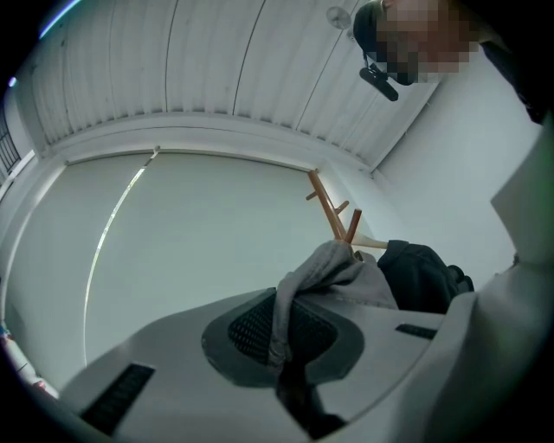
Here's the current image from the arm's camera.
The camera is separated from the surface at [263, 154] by 1.3 m.
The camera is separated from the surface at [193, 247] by 0.7 m.
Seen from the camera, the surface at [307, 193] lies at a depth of 1.3 m.
